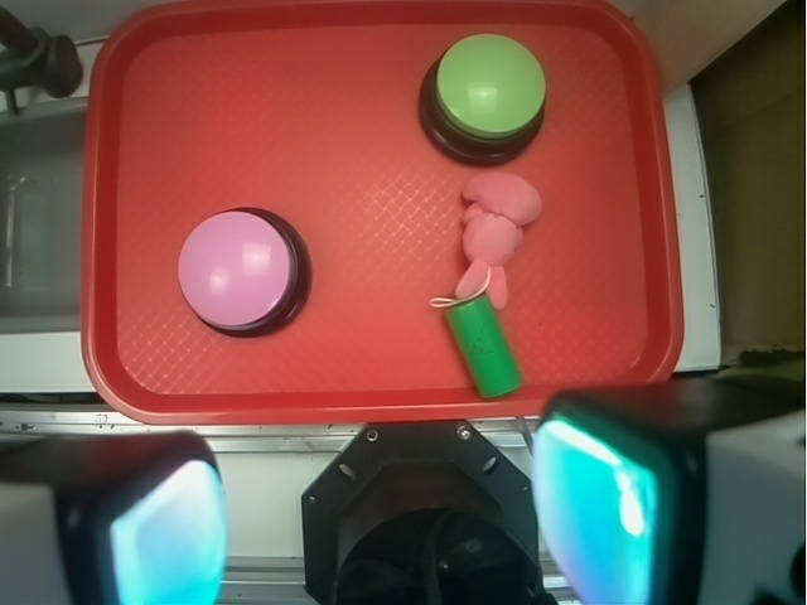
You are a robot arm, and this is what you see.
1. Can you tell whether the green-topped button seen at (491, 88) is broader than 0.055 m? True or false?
True.
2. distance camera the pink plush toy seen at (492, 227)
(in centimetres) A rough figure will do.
25 cm.
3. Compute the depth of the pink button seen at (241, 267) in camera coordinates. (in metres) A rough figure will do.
0.25 m.
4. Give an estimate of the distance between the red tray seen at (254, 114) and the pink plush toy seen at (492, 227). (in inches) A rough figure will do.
7 in.
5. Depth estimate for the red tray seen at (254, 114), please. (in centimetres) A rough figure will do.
29 cm.
